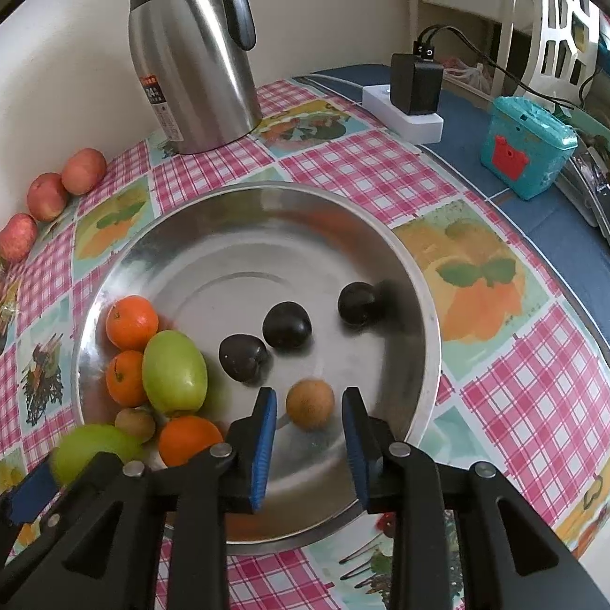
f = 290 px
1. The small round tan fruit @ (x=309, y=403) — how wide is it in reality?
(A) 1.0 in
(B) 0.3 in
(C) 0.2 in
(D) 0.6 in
A
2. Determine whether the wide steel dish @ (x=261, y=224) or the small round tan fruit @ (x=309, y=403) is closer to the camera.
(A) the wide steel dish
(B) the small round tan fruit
B
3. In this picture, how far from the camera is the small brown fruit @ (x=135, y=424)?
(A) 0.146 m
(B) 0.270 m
A
